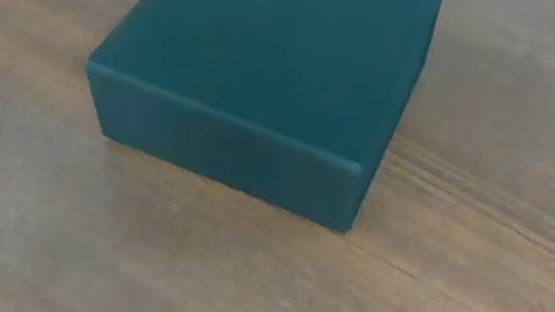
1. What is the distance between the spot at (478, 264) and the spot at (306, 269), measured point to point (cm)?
About 11.9 cm
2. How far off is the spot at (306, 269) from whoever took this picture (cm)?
About 46.9 cm
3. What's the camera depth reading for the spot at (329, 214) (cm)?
About 47.3 cm
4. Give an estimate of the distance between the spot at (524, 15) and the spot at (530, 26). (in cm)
About 1.4 cm
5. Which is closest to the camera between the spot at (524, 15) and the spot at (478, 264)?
The spot at (478, 264)
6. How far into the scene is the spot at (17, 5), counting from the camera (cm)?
About 62.0 cm
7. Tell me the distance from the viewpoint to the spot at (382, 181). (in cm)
About 51.2 cm
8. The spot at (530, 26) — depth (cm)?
About 61.6 cm
